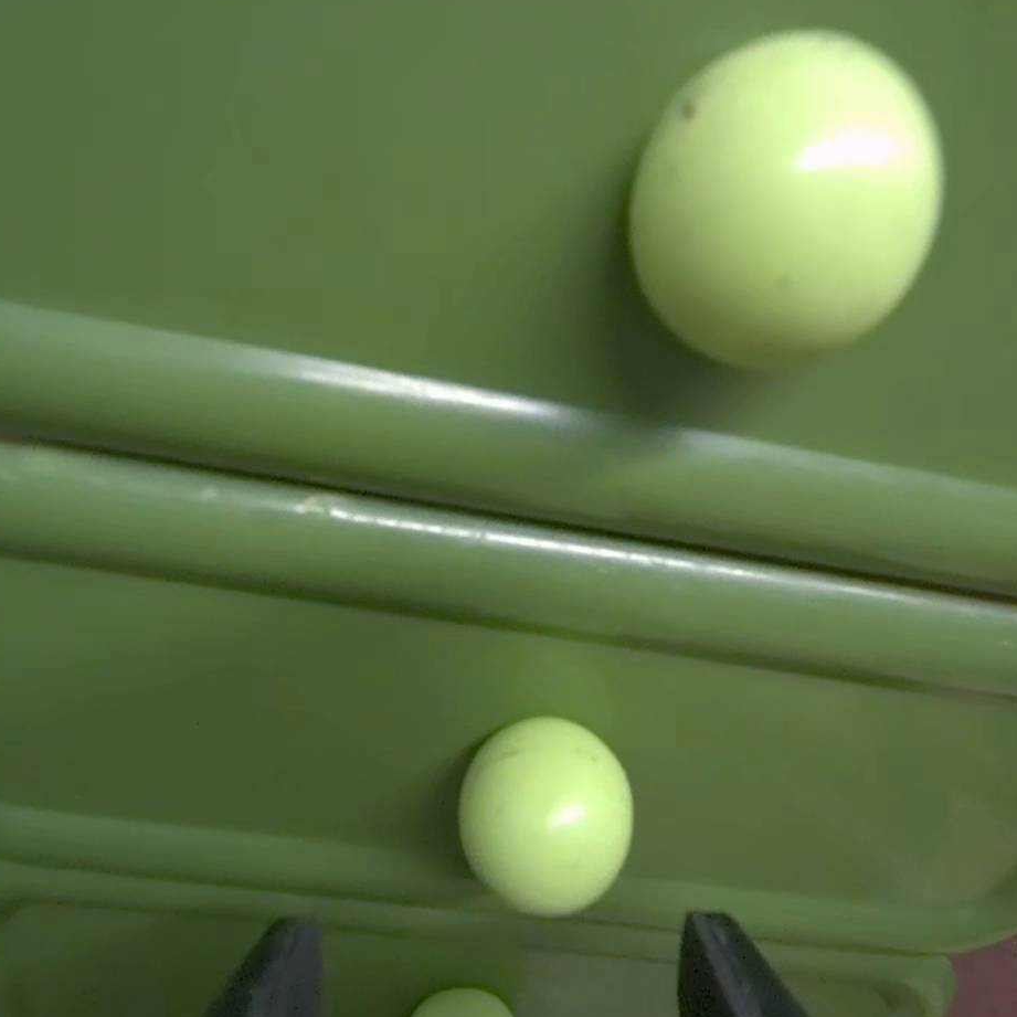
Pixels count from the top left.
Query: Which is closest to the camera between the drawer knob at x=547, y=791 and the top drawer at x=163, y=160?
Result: the top drawer
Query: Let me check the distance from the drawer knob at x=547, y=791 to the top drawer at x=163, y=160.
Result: 7.5 centimetres
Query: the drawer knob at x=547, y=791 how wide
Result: 2.2 centimetres
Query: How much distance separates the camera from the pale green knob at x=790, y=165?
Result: 5.4 centimetres
